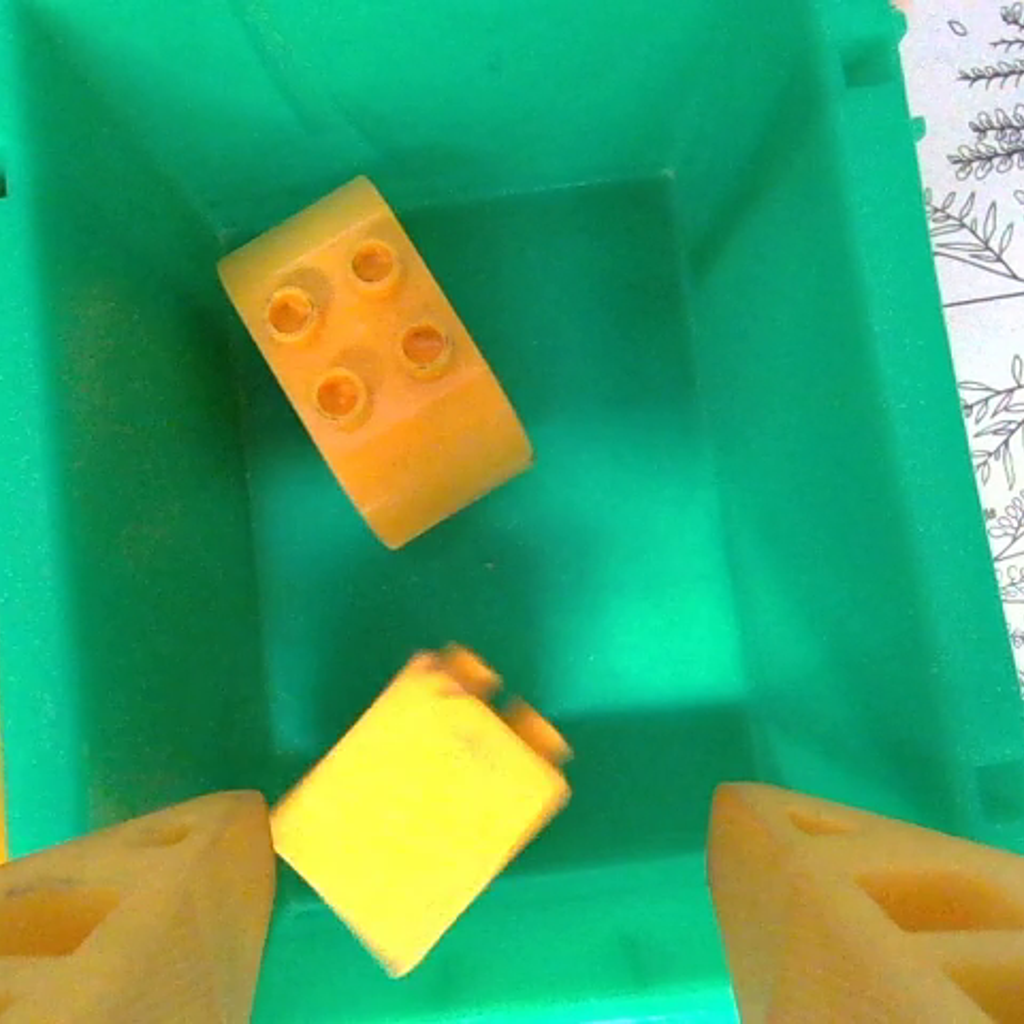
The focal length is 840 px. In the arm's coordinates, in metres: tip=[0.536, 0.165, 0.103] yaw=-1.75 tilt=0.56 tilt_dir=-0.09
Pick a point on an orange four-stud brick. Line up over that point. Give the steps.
Orange four-stud brick: at (372, 353)
Where the gripper would land: (503, 756)
Offset right in the picture ≈ -0.019 m
Offset up in the picture ≈ 0.067 m
Picture right, in the arm's axes = (cos(yaw), sin(yaw)) = (cos(-1.75), sin(-1.75)) = (-0.178, -0.984)
Picture up, in the arm's axes = (-sin(yaw), cos(yaw)) = (0.984, -0.178)
Move = offset right · picture right + offset up · picture up = -0.019 · (-0.178, -0.984) + 0.067 · (0.984, -0.178) = (0.069, 0.007) m
Target = tip + move = (0.536, 0.165) + (0.069, 0.007) = (0.605, 0.172) m
Distance to move = √(0.069² + 0.007²) = 0.069 m
Lined up to begin with (within 0.02 m)? 0.069 ≥ 0.02, so no
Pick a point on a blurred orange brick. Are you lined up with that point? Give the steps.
Blurred orange brick: at (421, 805)
Where the gripper would land: (503, 756)
Offset right in the picture ≈ -0.014 m
Offset up in the picture ≈ -0.009 m
Picture right, in the arm's axes = (cos(yaw), sin(yaw)) = (cos(-1.75), sin(-1.75)) = (-0.178, -0.984)
Picture up, in the arm's axes = (-sin(yaw), cos(yaw)) = (0.984, -0.178)
Move = offset right · picture right + offset up · picture up = -0.014 · (-0.178, -0.984) + (-0.009) · (0.984, -0.178) = (-0.006, 0.015) m
Target = tip + move = (0.536, 0.165) + (-0.006, 0.015) = (0.530, 0.180) m
Distance to move = √((-0.006)² + 0.015²) = 0.016 m
Lined up (within 0.02 m)? 0.016 < 0.02, so yes
